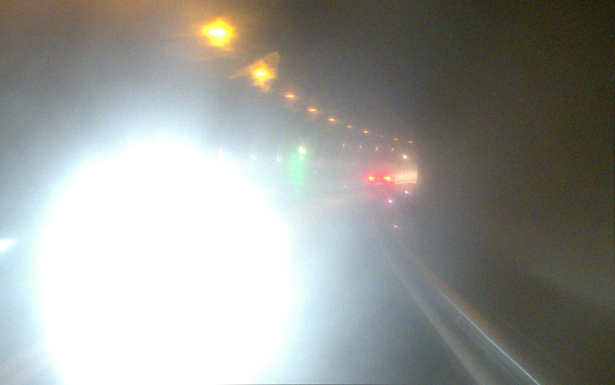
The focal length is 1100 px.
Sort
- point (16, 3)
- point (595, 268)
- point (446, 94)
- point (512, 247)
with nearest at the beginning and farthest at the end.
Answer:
point (595, 268) → point (512, 247) → point (16, 3) → point (446, 94)

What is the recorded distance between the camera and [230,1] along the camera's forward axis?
74.5 ft

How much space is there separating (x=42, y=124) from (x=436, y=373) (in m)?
20.7

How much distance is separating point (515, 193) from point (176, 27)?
1226 centimetres

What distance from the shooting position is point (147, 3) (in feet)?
75.2

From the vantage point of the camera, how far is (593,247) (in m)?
11.7

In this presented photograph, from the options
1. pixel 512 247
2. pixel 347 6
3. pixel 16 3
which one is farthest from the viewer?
pixel 347 6

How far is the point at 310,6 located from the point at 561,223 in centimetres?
1116

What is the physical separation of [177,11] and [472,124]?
22.0ft

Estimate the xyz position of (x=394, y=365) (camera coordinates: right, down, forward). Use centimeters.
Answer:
(72, 142, 889)

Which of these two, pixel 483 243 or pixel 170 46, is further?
pixel 170 46

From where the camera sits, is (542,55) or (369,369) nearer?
(369,369)

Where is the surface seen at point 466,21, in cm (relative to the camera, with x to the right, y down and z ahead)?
(295, -303, 2007)

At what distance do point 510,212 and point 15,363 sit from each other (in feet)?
34.9

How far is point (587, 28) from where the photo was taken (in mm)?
11754

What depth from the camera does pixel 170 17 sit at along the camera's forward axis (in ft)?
81.2

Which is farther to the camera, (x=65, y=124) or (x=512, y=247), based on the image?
(x=65, y=124)

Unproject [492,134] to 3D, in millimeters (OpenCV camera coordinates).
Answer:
(3432, -988, 20161)

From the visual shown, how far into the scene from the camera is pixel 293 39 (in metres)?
29.4

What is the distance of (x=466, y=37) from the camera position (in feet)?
67.9

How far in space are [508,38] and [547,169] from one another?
255 cm

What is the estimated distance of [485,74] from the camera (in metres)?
20.2

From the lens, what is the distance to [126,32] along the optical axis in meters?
27.3
